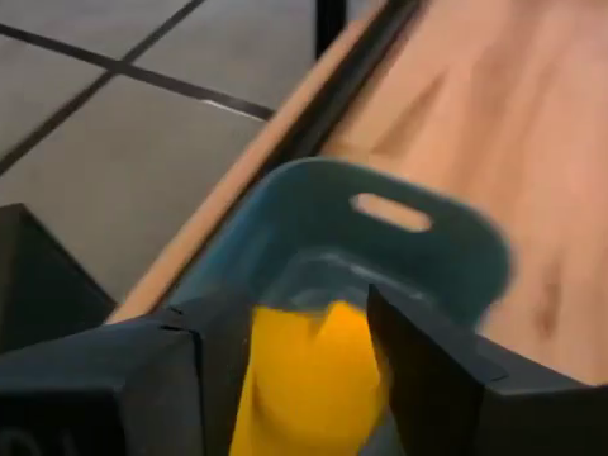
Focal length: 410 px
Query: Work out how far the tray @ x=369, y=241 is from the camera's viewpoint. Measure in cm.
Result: 20.2cm
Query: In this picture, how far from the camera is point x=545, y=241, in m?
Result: 0.229m
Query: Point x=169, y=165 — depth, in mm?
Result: 1430mm
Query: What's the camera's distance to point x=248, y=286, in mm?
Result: 189mm
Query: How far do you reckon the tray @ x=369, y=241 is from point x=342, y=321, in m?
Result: 0.051m
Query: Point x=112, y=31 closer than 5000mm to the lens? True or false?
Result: true
